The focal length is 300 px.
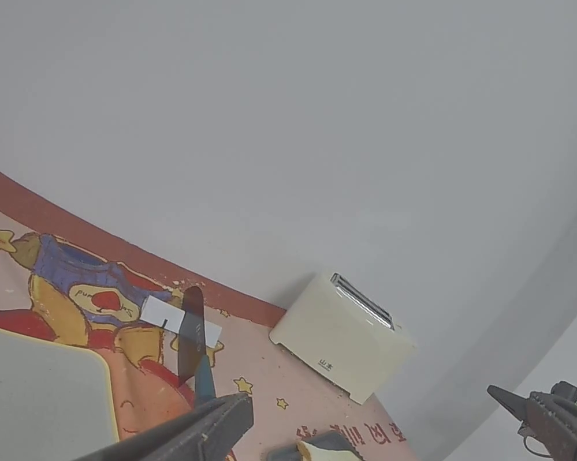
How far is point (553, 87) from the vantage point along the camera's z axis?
1.982ft

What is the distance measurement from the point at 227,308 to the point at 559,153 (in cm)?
111.2

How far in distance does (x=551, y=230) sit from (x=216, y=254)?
3.946 feet

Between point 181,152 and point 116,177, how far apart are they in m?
0.114

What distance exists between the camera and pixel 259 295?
655 mm

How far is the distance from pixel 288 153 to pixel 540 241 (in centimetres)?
103.5

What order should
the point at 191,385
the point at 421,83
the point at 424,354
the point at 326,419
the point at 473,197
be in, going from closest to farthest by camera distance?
the point at 191,385 < the point at 326,419 < the point at 421,83 < the point at 473,197 < the point at 424,354

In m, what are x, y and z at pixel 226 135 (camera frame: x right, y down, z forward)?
(-0.108, -0.158, 0.504)

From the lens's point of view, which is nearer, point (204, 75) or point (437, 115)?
point (204, 75)

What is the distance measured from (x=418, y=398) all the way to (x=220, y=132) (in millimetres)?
1172

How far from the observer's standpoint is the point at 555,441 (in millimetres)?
50

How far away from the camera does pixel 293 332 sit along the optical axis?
0.541 m

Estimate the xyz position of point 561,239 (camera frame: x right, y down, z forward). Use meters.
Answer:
(1.030, 0.017, 0.834)

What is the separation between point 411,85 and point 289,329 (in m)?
0.535

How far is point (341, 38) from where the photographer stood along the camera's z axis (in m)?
0.473

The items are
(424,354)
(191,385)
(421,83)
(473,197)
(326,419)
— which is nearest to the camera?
(191,385)

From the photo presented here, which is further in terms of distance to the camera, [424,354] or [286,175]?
[424,354]

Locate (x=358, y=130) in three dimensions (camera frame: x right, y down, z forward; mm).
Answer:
(128, -197, 557)

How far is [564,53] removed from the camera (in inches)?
22.07

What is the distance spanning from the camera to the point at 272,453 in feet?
1.035

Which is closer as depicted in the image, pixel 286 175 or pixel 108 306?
pixel 108 306

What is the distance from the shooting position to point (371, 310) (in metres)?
0.545

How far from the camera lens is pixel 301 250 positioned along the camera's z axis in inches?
25.10
